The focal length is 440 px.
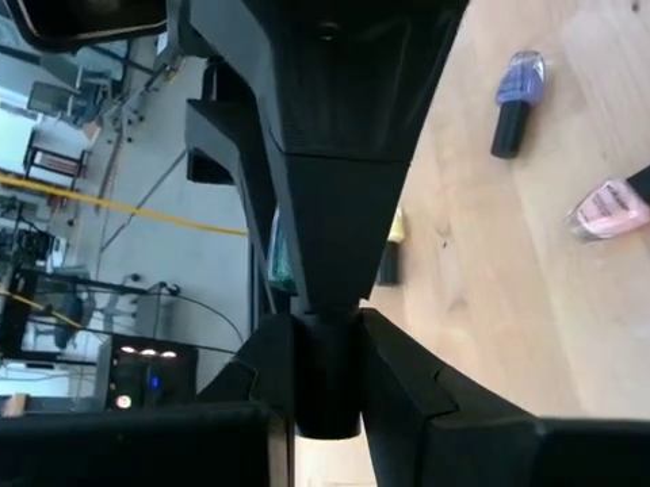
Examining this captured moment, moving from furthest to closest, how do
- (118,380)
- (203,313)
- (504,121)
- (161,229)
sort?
(161,229), (203,313), (118,380), (504,121)

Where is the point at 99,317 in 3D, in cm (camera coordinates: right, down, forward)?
(-166.1, 54.3, 307.8)

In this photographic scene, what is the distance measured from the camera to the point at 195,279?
2620mm

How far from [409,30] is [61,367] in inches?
132.40

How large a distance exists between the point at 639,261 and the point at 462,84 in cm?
16.7

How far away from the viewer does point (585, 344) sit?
223 millimetres

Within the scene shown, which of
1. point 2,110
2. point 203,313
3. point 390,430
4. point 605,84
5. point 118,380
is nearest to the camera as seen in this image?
point 390,430

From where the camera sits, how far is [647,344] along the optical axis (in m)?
0.205

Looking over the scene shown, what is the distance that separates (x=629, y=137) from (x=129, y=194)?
184.46 inches

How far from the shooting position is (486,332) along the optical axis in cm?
26.3

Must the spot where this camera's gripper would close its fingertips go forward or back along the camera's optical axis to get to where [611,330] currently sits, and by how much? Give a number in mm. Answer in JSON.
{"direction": "forward", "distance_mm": 107}

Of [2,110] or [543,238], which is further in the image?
[2,110]

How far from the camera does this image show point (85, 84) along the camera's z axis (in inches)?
182.28

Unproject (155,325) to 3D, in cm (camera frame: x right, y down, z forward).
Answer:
(-108.6, 52.2, 270.5)

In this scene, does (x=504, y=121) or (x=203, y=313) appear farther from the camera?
(x=203, y=313)

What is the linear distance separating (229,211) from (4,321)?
1334 millimetres

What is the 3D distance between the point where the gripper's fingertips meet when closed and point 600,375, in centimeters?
17.2

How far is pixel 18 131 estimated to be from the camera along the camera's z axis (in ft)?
16.085

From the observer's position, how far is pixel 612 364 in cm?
21.3

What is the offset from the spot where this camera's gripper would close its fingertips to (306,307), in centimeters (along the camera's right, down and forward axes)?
(-0.4, -0.6, -1.5)

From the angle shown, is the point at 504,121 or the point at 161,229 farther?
the point at 161,229

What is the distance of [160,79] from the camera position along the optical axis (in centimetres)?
436.9

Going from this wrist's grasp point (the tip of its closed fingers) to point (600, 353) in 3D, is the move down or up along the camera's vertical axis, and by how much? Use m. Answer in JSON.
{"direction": "down", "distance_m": 0.032}

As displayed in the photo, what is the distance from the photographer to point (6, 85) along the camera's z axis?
4.653 meters

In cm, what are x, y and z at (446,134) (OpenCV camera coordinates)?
(8.5, -7.7, 32.1)

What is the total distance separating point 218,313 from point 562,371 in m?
2.203

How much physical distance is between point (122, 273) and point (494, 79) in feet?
13.463
